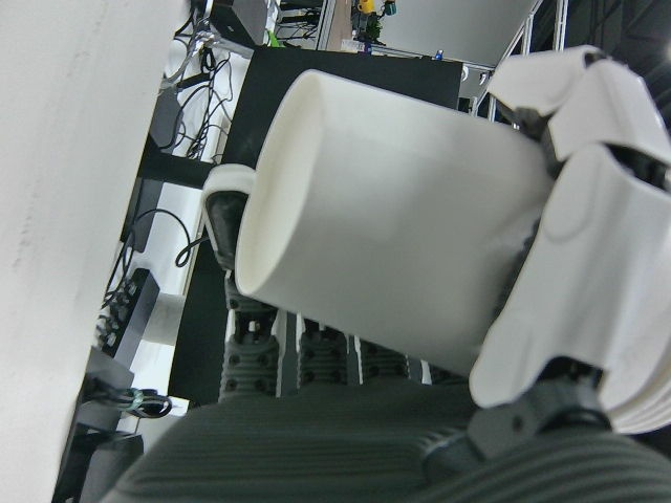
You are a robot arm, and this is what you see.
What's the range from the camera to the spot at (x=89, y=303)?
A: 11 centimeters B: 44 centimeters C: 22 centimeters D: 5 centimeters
B: 44 centimeters
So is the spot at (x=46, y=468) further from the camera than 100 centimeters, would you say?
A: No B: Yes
A: No
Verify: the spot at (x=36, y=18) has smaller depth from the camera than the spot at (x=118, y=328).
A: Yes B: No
A: Yes
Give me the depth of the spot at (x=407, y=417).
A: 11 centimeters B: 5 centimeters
A: 11 centimeters
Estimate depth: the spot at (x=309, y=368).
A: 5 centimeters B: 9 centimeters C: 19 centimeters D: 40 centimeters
C: 19 centimeters
